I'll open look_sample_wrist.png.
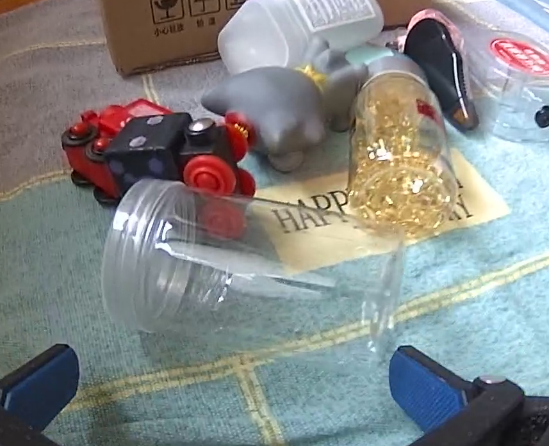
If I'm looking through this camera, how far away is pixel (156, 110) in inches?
8.8 in
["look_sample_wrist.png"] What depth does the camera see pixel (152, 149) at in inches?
6.6 in
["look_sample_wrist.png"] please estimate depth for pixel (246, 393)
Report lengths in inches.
6.1 in
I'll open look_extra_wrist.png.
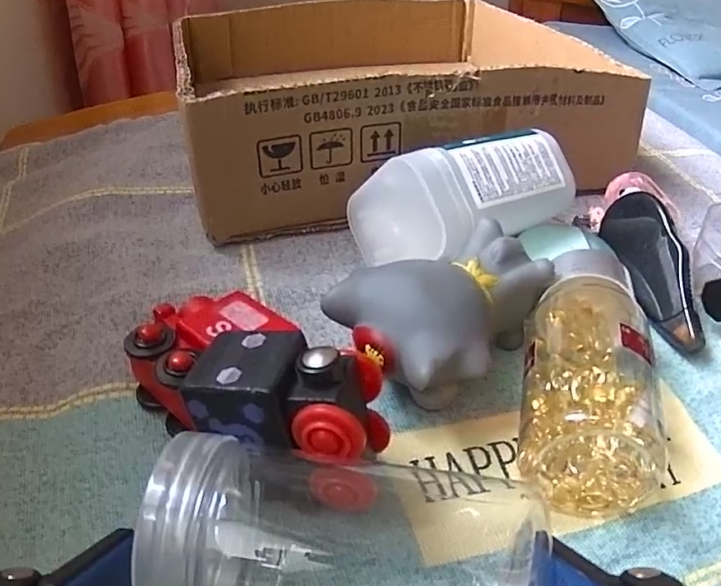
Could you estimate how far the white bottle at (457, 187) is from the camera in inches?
9.0 in
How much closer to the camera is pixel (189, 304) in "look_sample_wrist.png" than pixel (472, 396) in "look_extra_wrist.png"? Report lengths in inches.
2.7 in
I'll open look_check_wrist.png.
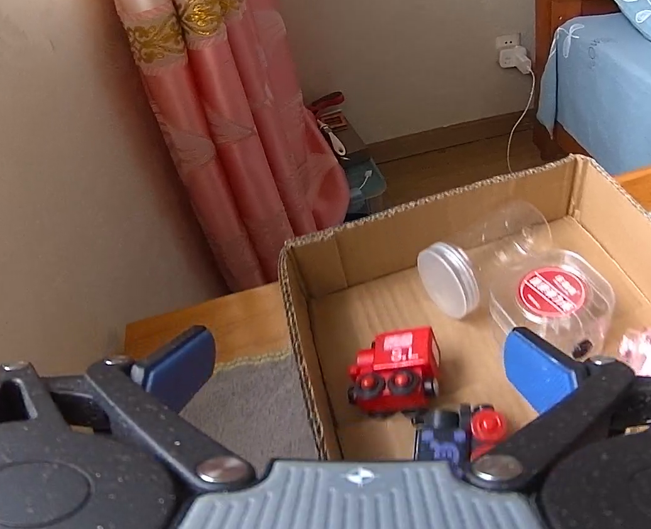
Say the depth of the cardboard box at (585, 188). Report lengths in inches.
13.2 in
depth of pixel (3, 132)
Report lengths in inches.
10.9 in
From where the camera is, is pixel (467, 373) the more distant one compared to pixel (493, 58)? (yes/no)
No
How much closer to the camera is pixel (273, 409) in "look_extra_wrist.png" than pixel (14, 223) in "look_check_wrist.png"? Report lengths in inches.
5.0 in
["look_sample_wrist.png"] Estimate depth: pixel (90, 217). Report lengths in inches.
8.3 in
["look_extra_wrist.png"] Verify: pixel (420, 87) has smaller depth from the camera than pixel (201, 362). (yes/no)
No
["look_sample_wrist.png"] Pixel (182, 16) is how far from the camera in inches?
11.0 in
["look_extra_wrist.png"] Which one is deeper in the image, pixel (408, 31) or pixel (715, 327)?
Pixel (408, 31)
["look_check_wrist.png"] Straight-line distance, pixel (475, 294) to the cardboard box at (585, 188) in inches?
5.7 in
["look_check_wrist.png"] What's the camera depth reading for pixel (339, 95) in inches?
48.1 in
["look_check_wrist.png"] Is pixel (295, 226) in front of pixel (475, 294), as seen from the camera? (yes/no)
No
